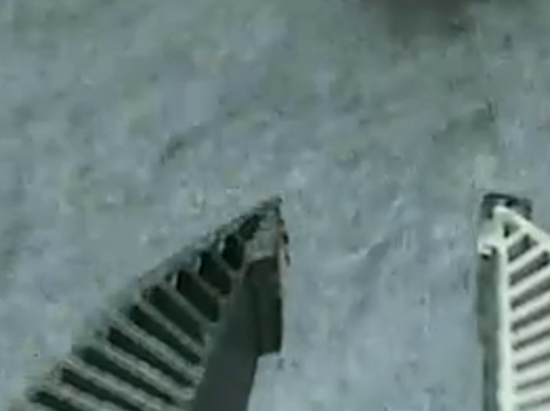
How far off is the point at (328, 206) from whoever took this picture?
That's 238 millimeters.
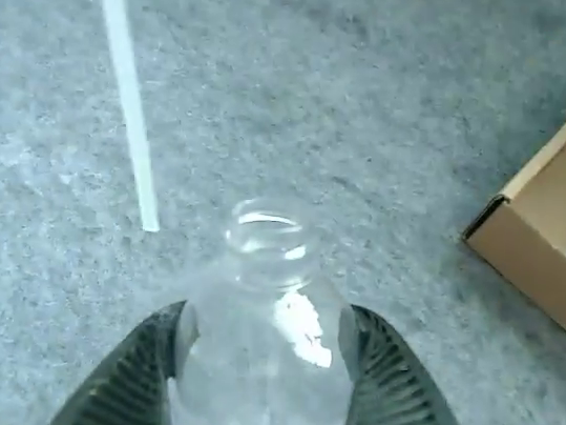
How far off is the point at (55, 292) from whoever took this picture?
That's 206 millimeters.
